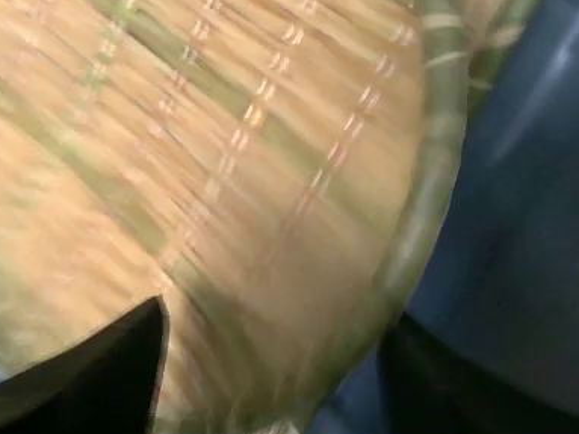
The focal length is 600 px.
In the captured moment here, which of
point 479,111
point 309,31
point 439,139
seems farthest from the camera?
point 479,111

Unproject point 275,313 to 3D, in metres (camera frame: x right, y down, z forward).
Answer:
(-0.004, 0.027, 0.168)

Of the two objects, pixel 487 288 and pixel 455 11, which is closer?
pixel 455 11

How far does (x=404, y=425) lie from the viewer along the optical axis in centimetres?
10.7

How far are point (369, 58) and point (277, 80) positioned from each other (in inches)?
1.02

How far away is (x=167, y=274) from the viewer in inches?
7.03

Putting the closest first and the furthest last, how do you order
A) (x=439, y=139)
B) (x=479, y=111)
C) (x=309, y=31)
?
(x=439, y=139) < (x=309, y=31) < (x=479, y=111)

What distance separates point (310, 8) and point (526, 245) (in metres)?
0.097

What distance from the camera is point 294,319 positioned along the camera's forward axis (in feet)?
0.542

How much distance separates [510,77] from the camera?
0.191 meters

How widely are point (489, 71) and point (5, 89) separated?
14.7 cm

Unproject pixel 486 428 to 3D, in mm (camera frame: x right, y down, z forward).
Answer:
(23, 25, 69)

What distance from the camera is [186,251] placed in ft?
0.576

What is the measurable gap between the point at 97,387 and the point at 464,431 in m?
0.059

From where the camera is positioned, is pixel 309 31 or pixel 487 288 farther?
pixel 487 288

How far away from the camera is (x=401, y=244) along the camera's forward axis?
0.453 ft

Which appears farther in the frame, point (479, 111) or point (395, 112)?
point (479, 111)

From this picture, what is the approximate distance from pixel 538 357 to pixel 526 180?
59 millimetres

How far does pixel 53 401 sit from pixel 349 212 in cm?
9.5

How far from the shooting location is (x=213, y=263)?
0.173 metres

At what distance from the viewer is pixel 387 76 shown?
15.7 centimetres

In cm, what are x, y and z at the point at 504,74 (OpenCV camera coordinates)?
(6.8, -4.5, 19.0)

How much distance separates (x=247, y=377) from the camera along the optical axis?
173 mm
